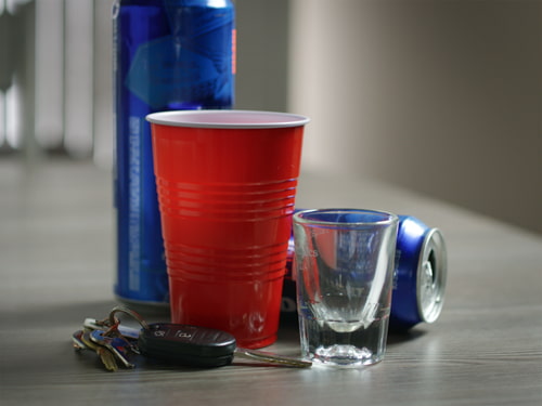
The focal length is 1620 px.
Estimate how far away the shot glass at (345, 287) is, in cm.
82.2
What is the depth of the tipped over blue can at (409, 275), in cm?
87.7
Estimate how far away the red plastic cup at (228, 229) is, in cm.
85.1
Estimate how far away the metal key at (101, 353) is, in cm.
83.2
